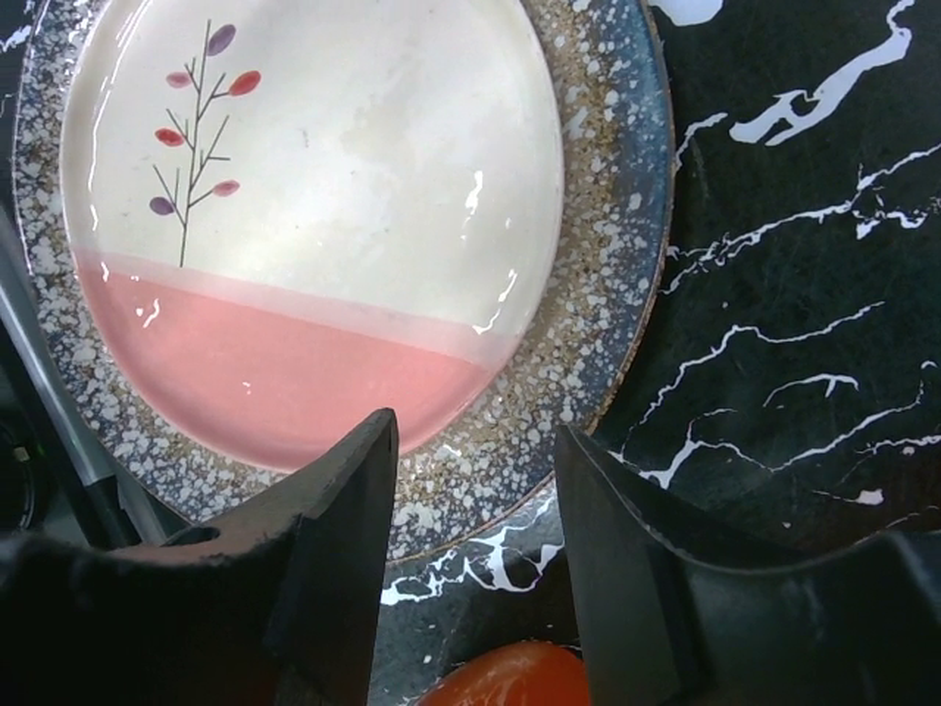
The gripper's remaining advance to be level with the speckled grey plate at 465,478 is 2.0 centimeters.
